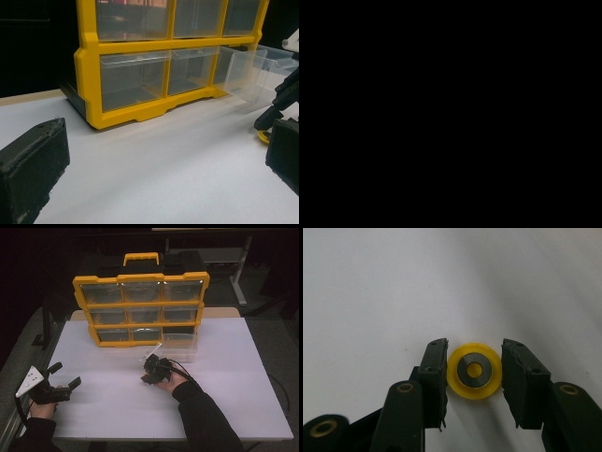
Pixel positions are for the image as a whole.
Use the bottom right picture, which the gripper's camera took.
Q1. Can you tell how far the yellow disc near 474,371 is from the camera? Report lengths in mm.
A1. 92 millimetres

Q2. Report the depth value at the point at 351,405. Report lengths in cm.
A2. 11.2 centimetres

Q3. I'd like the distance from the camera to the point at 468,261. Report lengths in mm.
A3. 139 millimetres

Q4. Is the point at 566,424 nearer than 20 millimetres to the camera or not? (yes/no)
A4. no

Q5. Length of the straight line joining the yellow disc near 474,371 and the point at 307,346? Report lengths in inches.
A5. 4.1 inches

